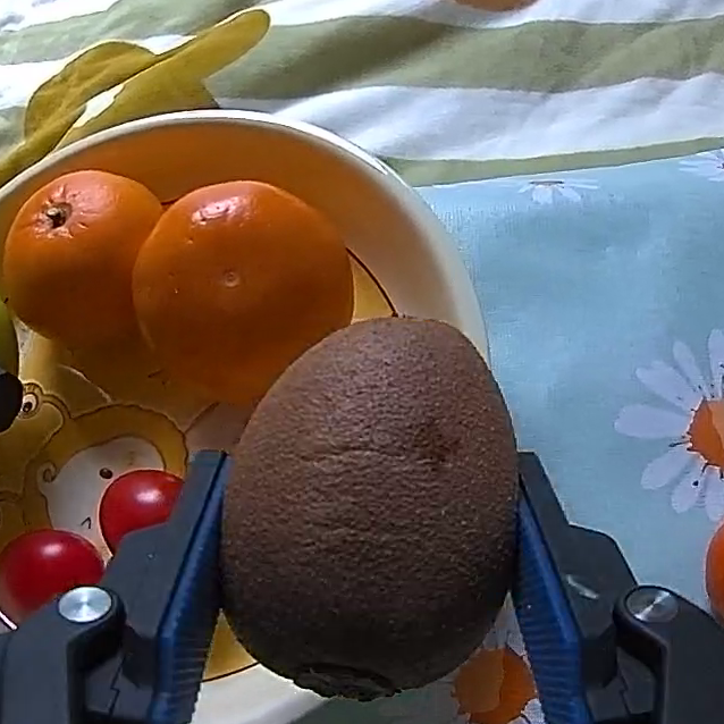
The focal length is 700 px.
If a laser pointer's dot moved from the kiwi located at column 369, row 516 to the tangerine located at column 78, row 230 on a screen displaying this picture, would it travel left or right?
Left
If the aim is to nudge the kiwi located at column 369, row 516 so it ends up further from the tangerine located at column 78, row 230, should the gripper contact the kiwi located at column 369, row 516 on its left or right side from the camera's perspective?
Left
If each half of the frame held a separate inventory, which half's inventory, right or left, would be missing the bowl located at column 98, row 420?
Right
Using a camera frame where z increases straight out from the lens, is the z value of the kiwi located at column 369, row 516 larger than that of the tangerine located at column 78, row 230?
No
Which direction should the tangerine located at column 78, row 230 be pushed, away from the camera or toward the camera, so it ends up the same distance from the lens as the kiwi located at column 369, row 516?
Toward the camera
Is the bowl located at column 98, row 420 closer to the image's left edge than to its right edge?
Yes
